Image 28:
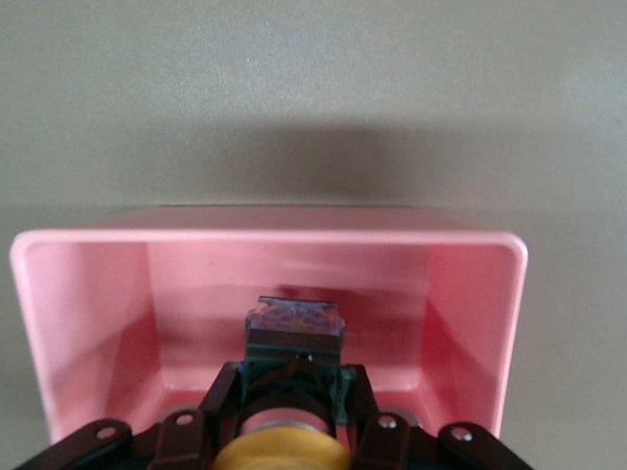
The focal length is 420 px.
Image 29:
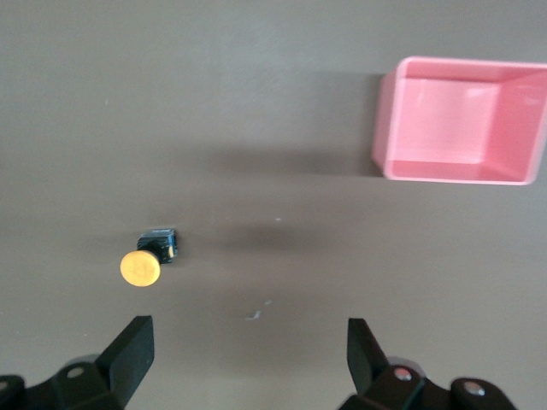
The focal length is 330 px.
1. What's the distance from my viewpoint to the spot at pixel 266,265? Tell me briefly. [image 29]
The camera is 410 mm from the spot at pixel 266,265.
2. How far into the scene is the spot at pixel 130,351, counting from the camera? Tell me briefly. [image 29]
125 mm.
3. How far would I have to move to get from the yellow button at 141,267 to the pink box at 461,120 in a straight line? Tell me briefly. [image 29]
Roughly 378 mm in a straight line.
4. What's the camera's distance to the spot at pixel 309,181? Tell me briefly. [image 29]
Close to 384 mm.
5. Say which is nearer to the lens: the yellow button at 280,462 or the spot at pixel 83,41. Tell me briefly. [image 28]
The yellow button at 280,462 is closer to the camera.
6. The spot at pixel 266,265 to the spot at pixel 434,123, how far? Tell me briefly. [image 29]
I'd say 255 mm.
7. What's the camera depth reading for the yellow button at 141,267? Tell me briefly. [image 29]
I'd say 323 mm.
